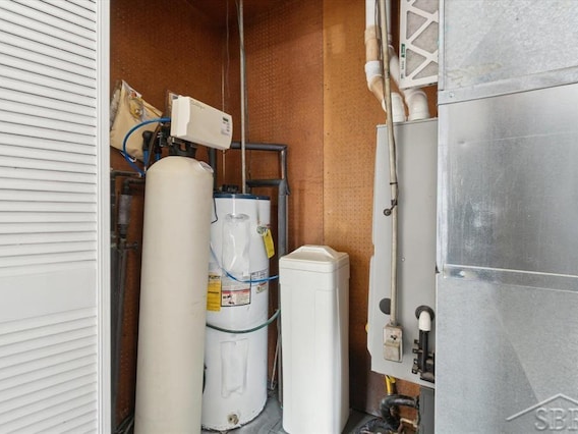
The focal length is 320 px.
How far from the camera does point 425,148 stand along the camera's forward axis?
1296mm

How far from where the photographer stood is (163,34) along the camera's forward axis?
208 cm

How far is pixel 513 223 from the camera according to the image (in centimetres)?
85

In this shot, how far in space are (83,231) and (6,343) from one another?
0.38m

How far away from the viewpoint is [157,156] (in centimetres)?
182

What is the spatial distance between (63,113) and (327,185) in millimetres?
1409

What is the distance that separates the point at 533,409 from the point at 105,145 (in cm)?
155

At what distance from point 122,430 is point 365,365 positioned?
140cm

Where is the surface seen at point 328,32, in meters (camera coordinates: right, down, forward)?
(0.25, -1.18, 2.04)

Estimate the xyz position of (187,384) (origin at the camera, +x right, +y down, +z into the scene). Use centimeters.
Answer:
(-47, 78, 151)

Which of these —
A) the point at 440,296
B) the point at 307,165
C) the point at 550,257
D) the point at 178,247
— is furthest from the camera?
the point at 307,165

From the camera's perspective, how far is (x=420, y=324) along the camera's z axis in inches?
47.9

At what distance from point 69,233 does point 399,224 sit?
1.22 m

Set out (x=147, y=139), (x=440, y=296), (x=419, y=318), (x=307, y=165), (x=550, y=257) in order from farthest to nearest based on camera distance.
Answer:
1. (x=307, y=165)
2. (x=147, y=139)
3. (x=419, y=318)
4. (x=440, y=296)
5. (x=550, y=257)

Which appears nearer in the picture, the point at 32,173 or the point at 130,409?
the point at 32,173

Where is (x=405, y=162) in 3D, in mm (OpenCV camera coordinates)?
(491, -229, 1333)

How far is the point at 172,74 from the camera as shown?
214cm

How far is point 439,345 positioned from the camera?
0.97 m

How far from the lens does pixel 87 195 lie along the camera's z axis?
1130mm

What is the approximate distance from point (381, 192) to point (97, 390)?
1.32m

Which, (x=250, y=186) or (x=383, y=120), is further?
(x=250, y=186)

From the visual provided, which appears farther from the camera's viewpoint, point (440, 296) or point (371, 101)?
point (371, 101)

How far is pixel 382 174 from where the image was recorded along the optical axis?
54.9 inches
